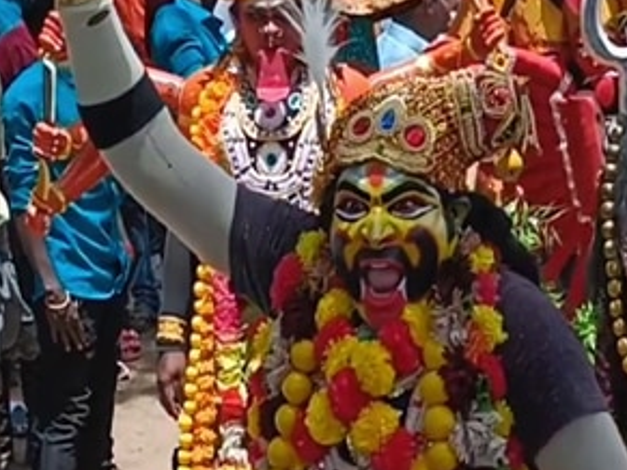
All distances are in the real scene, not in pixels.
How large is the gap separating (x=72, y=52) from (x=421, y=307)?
705 millimetres

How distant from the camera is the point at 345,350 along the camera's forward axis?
2.66m

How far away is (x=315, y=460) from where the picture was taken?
273 cm

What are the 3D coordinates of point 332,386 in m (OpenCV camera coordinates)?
(0.03, 0.24, 2.67)

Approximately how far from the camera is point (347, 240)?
2688mm

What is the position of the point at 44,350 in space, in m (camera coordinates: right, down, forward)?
(-0.95, 0.41, 6.01)

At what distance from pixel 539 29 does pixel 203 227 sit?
3116 millimetres

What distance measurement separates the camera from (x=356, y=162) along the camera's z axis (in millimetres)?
2710

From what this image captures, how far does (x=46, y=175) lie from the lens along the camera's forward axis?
585 centimetres

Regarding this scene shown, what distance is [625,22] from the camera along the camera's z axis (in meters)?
4.69

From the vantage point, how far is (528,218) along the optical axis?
10.9 feet

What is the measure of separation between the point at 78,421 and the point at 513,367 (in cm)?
359

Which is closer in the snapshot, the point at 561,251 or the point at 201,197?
the point at 201,197

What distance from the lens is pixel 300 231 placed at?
2876 millimetres

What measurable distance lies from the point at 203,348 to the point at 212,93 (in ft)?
2.41

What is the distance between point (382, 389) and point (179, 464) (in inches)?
94.8

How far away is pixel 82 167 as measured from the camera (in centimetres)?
583

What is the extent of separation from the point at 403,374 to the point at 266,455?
30 cm

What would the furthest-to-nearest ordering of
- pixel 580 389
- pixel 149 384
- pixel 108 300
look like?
1. pixel 149 384
2. pixel 108 300
3. pixel 580 389

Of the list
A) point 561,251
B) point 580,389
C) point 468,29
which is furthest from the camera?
point 561,251

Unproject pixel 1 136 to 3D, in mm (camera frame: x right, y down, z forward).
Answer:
(-1117, -351, 6093)
